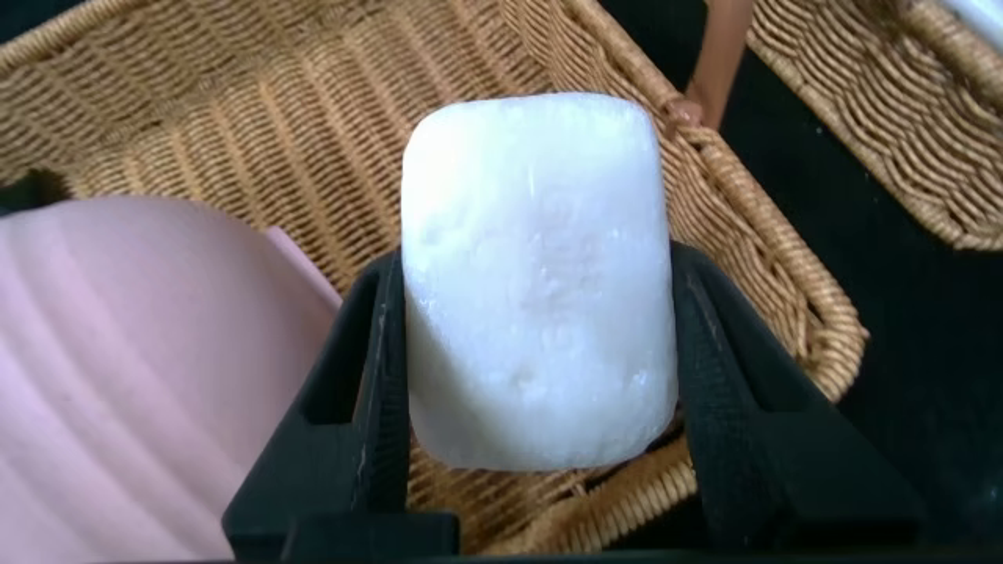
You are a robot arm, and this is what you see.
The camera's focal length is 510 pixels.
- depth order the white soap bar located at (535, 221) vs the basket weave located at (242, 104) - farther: the basket weave
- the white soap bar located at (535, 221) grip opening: 0.056 meters
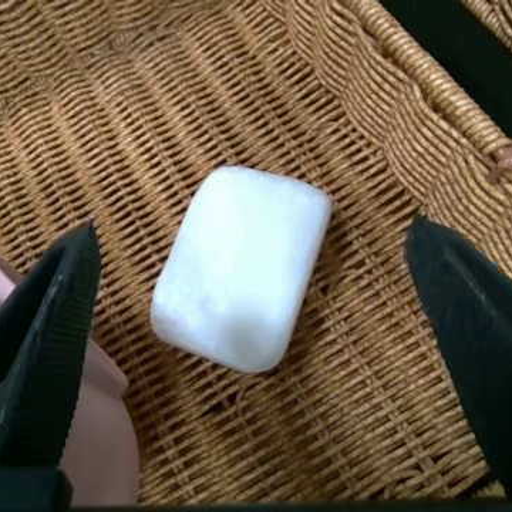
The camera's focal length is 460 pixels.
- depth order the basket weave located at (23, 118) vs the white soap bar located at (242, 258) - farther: the basket weave
